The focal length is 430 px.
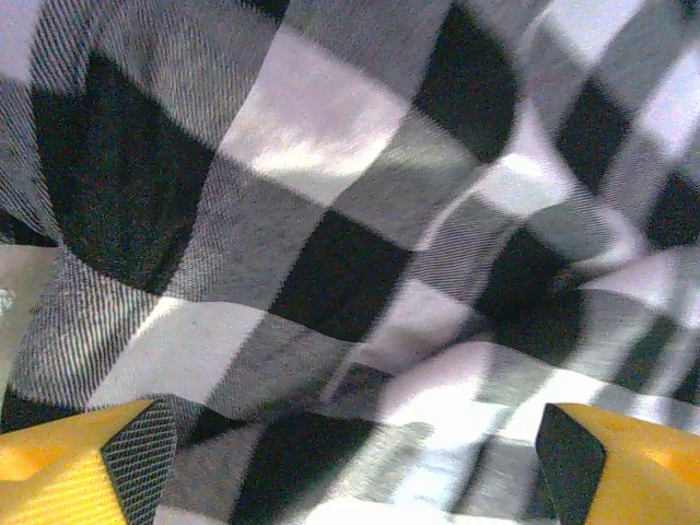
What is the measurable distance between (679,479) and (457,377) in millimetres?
90

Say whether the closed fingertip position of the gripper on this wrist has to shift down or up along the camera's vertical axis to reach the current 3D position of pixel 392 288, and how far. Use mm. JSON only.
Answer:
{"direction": "up", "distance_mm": 20}

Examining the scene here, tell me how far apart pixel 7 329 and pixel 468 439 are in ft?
0.515

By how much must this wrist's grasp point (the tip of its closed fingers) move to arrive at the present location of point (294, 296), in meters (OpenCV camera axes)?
(-0.019, -0.018, 0.046)

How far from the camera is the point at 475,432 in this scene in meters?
0.167

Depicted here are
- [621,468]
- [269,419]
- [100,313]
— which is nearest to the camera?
[621,468]

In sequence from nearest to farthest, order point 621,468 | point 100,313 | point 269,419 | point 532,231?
point 621,468 → point 100,313 → point 269,419 → point 532,231

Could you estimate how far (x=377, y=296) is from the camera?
0.153 metres

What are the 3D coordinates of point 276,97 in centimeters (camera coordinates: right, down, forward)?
(-2.0, -4.5, 11.9)

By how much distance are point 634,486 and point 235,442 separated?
11.6 centimetres

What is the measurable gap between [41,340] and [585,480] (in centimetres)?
13.7

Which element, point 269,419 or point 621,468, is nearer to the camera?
point 621,468

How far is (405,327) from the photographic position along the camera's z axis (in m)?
0.162

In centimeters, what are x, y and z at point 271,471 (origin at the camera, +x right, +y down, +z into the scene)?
(-2.6, 6.9, 14.0)

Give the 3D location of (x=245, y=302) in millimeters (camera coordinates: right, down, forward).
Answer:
(-34, 13, 139)

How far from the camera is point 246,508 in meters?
0.138

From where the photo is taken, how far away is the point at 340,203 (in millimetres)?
143

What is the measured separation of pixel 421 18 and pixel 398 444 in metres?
0.140

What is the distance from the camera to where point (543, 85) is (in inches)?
6.47

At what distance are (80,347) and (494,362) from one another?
134mm

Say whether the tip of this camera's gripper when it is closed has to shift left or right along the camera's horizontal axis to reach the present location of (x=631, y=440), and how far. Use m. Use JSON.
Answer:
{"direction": "right", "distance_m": 0.046}

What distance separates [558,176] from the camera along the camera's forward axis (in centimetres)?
16.8

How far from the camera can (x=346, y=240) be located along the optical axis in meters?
0.142

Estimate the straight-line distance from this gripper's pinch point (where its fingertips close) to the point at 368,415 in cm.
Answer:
5.4

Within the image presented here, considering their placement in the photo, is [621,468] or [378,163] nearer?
[621,468]

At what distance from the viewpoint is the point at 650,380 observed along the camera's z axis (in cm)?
20.2
